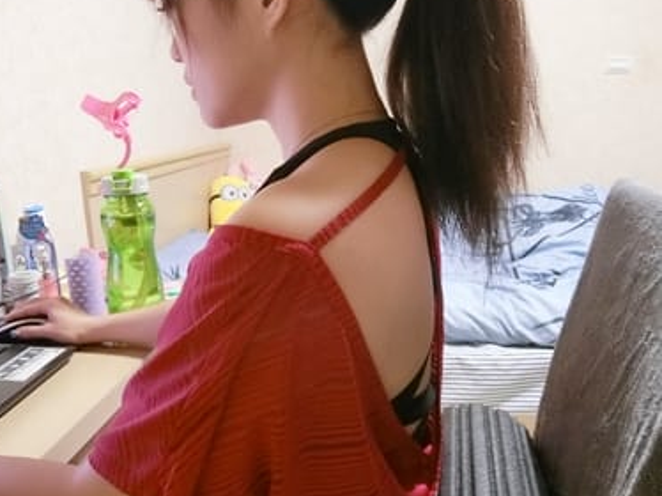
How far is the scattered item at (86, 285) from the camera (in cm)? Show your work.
Opposite edges: (84, 248), (87, 313)
True size: about 9.7 cm
Size in pixels = sqrt((87 - 84)^2 + (313 - 248)^2) = 65 px
Focal length: about 590 px
Depth = focal length * true size / size in pixels = 590 * 9.7 / 65 = 88.0 cm
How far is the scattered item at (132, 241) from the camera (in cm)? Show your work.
Opposite edges: (126, 169), (136, 308)
True size: about 20.7 cm
Size in pixels = sqrt((136 - 126)^2 + (308 - 169)^2) = 139 px
Depth = focal length * true size / size in pixels = 590 * 20.7 / 139 = 87.9 cm
